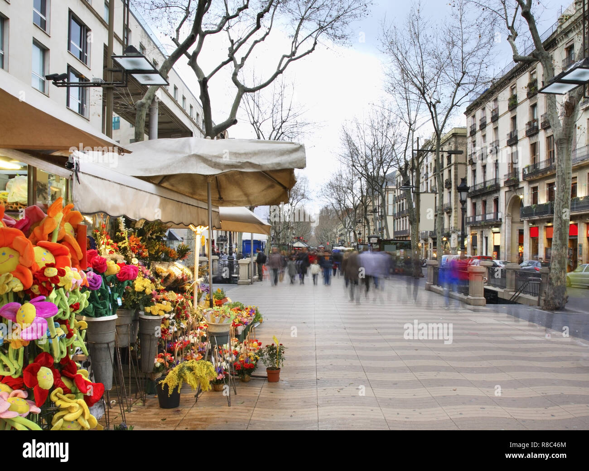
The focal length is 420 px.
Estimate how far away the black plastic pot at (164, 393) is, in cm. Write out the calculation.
Edges: (164, 376), (164, 408)
True span ≈ 33.3 cm
Span in the image = 408 - 376 = 32 px
Distance = focal length × true span / span in the image = 420 × 33.3 / 32 = 437.1 cm
